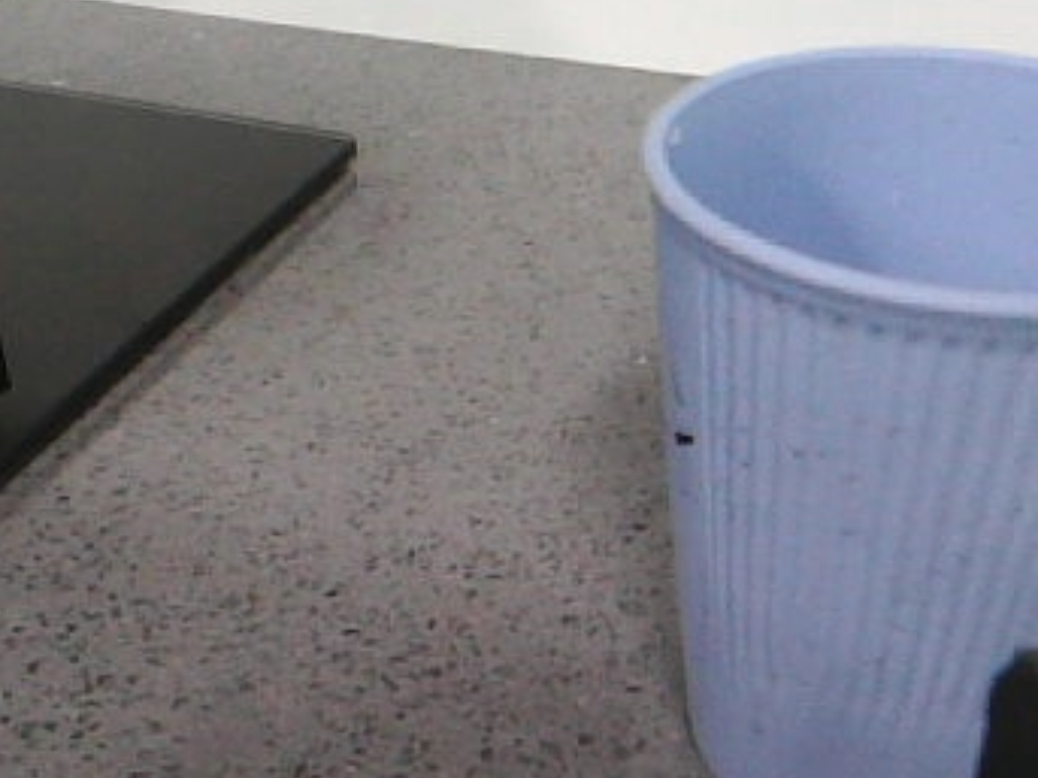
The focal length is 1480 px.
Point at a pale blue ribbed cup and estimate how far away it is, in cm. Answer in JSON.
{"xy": [863, 510], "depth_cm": 19.4}
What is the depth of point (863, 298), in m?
0.173
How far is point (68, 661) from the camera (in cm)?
27.5
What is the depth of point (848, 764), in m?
0.224
